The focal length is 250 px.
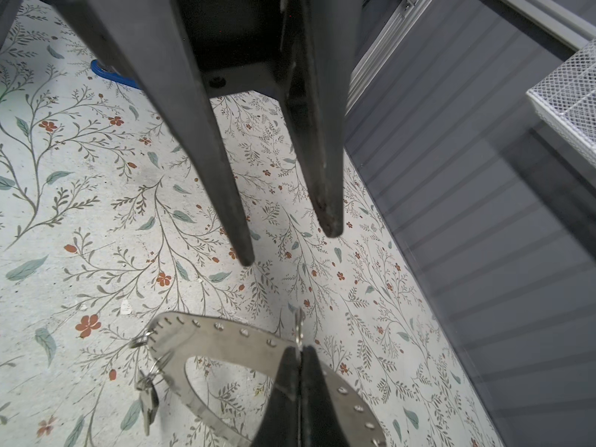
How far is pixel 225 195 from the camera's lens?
73 mm

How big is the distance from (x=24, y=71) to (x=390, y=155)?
73.0 centimetres

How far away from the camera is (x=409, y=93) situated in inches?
26.27

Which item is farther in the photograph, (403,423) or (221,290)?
(403,423)

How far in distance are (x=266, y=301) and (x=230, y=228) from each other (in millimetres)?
290

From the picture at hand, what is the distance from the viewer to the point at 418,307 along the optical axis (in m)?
0.534

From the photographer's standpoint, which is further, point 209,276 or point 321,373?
point 209,276

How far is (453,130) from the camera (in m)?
0.575

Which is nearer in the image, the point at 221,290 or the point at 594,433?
the point at 221,290

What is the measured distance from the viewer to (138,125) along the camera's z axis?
390mm

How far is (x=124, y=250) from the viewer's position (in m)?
0.285

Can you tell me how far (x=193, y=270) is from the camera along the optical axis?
315 millimetres

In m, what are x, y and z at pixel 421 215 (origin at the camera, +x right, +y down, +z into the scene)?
(0.311, -0.019, 0.627)

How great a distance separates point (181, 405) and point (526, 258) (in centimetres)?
59.1

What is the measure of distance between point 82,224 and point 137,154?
0.418ft

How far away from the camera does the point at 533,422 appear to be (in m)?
0.451

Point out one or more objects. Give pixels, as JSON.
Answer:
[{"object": "keyring", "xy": [227, 345]}]

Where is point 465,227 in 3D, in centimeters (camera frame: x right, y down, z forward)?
(36.9, 0.9, 54.7)
